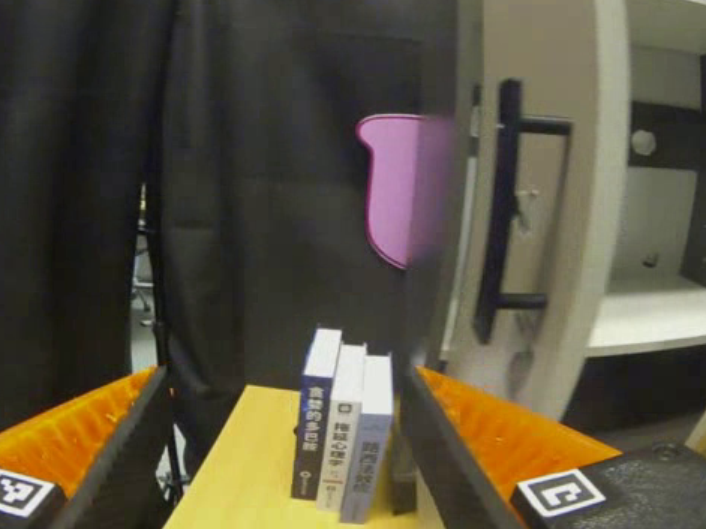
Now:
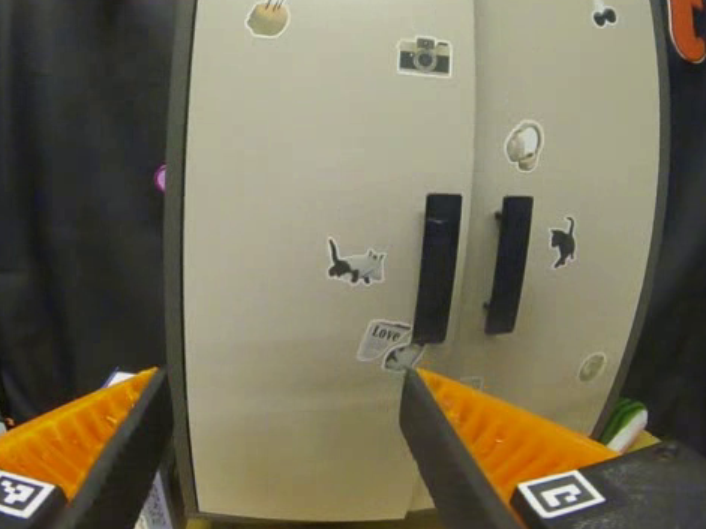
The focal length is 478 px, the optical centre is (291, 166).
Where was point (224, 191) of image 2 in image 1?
hidden
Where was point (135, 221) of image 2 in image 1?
[333, 176]
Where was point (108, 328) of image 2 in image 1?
[289, 288]
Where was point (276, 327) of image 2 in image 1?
hidden
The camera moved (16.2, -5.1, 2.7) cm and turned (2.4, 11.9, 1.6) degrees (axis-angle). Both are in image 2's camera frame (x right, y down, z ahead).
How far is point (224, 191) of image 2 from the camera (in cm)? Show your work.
Match in image 1: hidden, so can't triangulate
Depth ~ 38.5 cm
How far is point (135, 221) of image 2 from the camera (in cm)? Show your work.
Match in image 1: (333, 176)
Lens distortion: too large to triangulate
Depth ~ 74.8 cm
